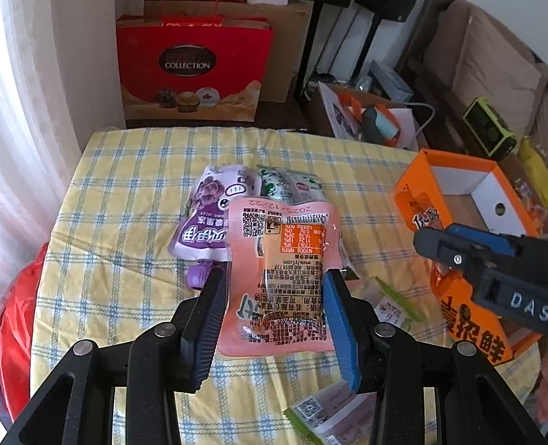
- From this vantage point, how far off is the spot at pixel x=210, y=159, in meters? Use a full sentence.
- The range from the camera to the spot at pixel x=210, y=159 is 0.309 m.
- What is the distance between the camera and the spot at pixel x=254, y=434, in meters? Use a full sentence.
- The z-distance from the camera to the spot at pixel x=254, y=434 is 0.169 m.
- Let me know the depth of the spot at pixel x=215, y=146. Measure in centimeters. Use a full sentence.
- The distance from the camera to the spot at pixel x=215, y=146 is 32.1 cm.
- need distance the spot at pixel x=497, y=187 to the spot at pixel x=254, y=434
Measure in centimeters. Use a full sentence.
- The 3D distance between the spot at pixel x=497, y=187 and the spot at pixel x=254, y=434 comes to 43.3 cm.
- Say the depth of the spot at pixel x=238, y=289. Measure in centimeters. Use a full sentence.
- Seen from the camera, the spot at pixel x=238, y=289 lies at a depth of 12.7 cm.
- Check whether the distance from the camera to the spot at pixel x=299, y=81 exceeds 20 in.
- yes
